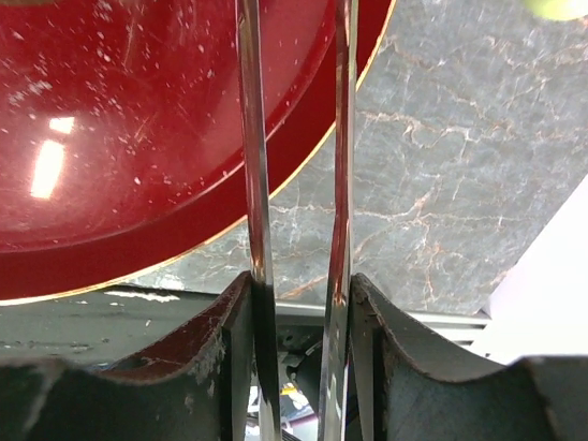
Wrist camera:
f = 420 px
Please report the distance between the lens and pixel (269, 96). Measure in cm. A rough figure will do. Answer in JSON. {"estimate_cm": 22}
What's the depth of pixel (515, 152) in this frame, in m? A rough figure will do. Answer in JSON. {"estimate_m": 0.37}
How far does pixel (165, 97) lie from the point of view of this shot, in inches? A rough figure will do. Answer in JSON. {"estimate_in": 8}
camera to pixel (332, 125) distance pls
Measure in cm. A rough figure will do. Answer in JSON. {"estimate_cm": 22}
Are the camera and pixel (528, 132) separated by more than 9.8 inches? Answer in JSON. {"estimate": true}
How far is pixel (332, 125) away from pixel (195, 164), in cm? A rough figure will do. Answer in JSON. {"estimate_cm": 7}
